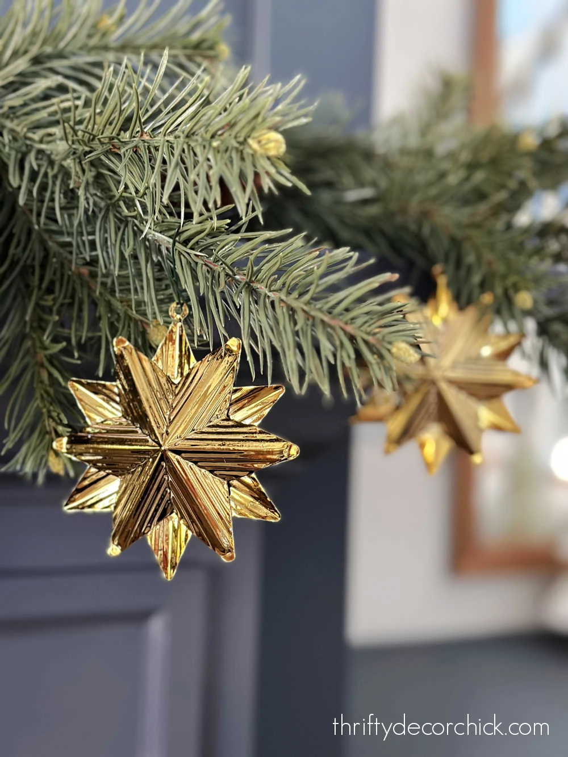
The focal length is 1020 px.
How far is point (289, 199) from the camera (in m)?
0.474
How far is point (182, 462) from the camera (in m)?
0.361
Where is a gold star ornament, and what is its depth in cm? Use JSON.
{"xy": [174, 448], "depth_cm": 36.0}
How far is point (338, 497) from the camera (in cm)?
53.2
